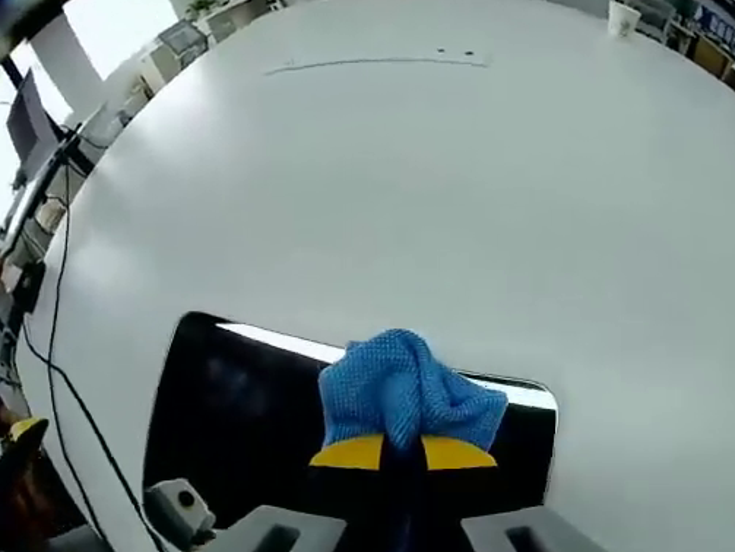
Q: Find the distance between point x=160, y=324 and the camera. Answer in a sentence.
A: The depth is 7.4 in.
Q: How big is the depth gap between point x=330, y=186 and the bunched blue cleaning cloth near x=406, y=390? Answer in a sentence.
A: Point x=330, y=186 is farther by 4.1 in.
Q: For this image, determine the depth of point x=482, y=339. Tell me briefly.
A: Around 5.5 in.
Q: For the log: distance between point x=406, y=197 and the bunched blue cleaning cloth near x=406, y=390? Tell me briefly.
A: Estimated: 5.0 in.
